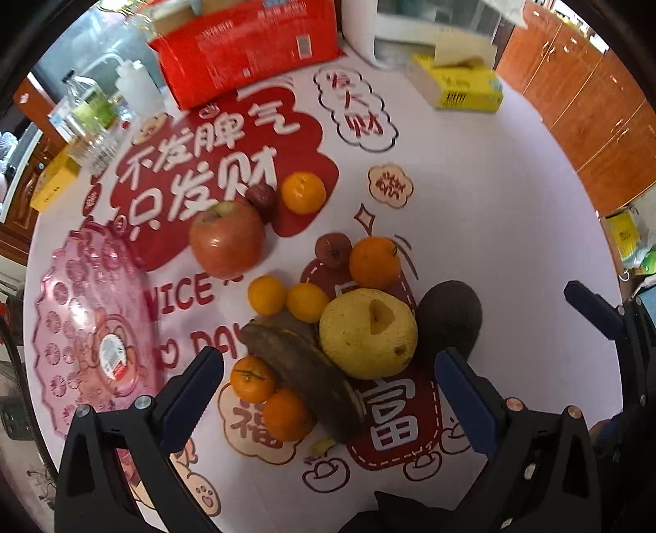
camera proximity the spot at pixel 316,429 vs the spot at pixel 486,259: the spot at pixel 316,429
less depth (the spot at pixel 493,299 vs the spot at pixel 329,128): the spot at pixel 493,299
the spot at pixel 142,368 distance from viewpoint: 20.4 cm
the spot at pixel 139,324 camera depth: 21.5 cm
distance camera to the spot at pixel 113,303: 21.7 cm
distance between the spot at pixel 486,259 and the spot at pixel 316,429: 23.7 cm
